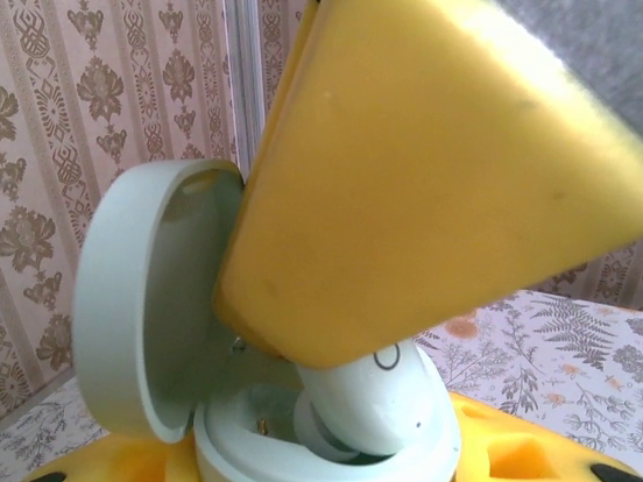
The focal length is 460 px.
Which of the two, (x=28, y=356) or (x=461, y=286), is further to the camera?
(x=28, y=356)

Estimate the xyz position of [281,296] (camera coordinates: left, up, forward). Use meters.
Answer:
(0.004, -0.005, 0.045)

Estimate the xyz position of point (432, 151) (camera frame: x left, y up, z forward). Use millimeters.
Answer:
(-9, 7, 36)

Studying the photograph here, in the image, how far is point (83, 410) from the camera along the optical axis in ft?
1.54

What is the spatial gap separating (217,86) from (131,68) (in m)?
0.18

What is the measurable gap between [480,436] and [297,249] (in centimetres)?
5.4

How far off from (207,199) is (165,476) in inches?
1.64

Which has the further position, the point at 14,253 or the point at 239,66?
the point at 239,66

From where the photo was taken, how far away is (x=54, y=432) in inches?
17.42

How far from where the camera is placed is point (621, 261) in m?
0.66

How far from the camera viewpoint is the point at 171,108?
654 millimetres

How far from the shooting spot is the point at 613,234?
0.04 m

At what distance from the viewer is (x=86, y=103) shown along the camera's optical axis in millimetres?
525

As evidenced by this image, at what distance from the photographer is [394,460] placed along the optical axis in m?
0.06

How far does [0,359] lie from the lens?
47.5 cm

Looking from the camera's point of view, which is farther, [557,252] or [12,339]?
[12,339]

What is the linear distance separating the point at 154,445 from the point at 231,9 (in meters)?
0.77
